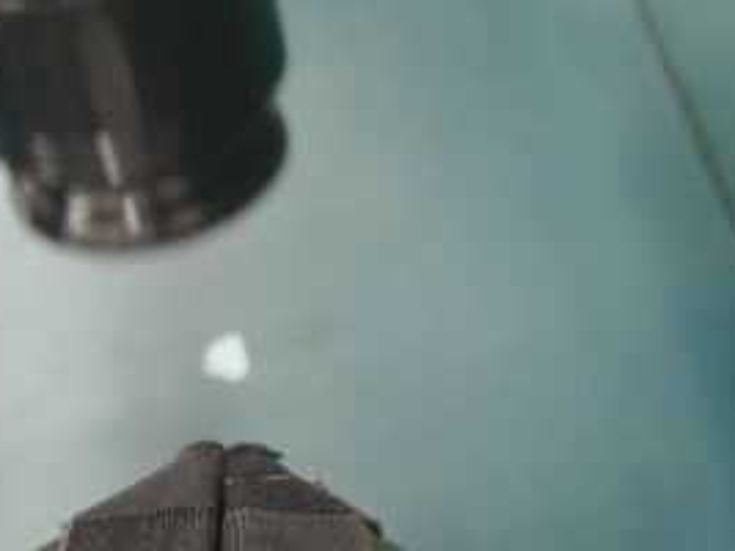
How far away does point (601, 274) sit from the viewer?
0.493 m

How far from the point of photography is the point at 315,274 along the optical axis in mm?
507

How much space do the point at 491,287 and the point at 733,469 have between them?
3.70 inches

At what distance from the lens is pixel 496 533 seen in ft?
1.402

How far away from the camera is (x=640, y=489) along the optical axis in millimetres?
433

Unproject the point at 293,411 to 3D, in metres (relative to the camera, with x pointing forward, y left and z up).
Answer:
(0.466, 0.020, -0.037)

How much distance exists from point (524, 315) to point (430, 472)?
6.2 centimetres

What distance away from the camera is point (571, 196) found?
519 mm

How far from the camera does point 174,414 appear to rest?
1.543 ft

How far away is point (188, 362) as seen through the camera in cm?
48.5

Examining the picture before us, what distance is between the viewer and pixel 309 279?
505 millimetres

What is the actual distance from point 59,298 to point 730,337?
19.4cm

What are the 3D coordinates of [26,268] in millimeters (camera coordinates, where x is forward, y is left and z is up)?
(524, 103, 2)

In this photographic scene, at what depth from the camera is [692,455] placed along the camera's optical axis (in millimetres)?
439

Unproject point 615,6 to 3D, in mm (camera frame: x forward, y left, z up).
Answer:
(589, -82, 88)

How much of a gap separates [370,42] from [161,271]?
123 millimetres

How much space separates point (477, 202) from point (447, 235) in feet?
0.054
